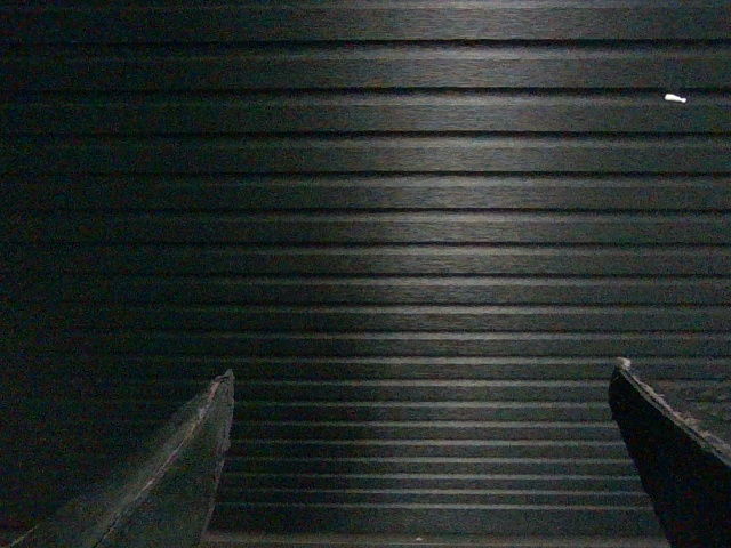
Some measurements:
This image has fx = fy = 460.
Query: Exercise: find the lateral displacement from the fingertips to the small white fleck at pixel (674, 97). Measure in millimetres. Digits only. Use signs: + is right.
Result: 145
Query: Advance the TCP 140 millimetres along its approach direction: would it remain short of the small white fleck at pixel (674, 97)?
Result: Yes.
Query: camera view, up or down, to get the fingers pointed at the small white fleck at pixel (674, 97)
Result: up
